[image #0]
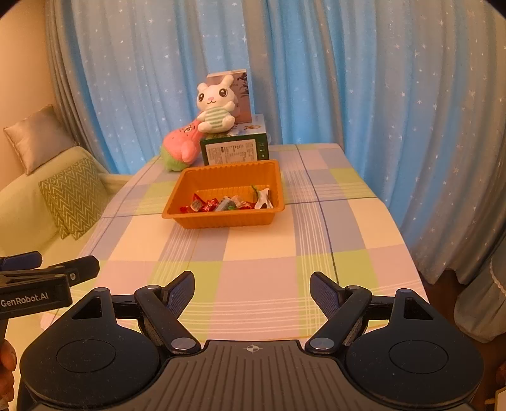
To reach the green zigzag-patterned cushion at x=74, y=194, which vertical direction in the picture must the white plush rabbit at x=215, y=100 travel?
down
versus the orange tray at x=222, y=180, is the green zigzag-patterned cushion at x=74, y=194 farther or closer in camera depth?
farther
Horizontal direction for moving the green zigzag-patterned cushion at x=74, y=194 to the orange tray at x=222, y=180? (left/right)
right
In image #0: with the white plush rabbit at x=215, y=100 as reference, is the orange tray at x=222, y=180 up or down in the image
down
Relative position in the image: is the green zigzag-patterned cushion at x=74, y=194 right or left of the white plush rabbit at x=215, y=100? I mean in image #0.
left
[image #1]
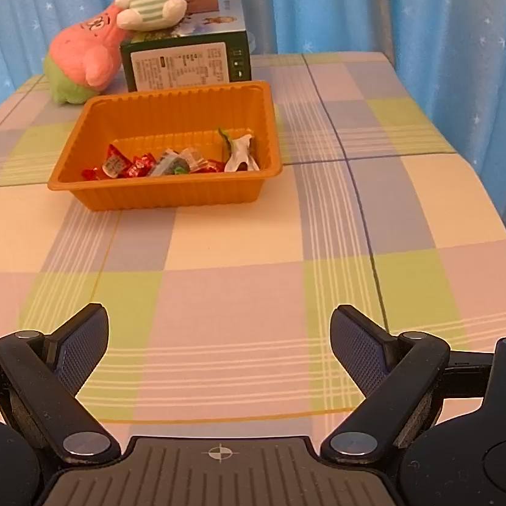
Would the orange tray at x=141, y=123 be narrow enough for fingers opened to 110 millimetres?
no
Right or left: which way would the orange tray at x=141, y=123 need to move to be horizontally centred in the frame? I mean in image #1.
right
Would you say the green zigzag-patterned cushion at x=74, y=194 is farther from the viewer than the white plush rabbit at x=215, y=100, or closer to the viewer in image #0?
farther
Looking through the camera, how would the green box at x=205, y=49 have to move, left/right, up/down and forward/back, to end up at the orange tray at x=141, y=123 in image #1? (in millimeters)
96 millimetres left / 121 millimetres down / 18 millimetres back
